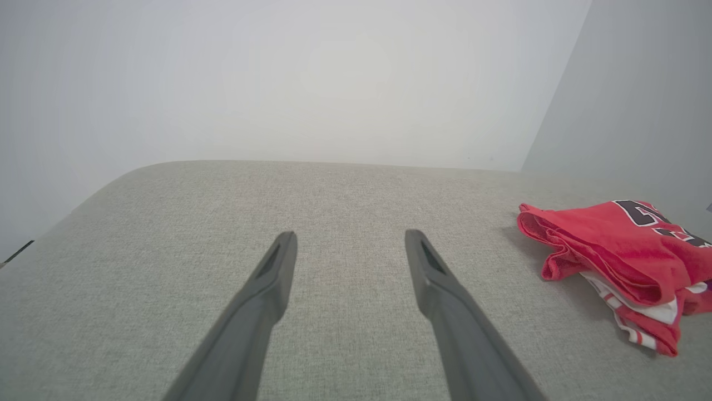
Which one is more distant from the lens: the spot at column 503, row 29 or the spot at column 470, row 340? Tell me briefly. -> The spot at column 503, row 29 sits farther back.
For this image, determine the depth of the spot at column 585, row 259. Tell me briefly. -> Somewhere near 23.7 cm.
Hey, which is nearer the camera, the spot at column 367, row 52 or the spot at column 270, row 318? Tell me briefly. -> Looks like the spot at column 270, row 318.
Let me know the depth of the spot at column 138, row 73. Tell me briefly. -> I'd say 53.9 cm.
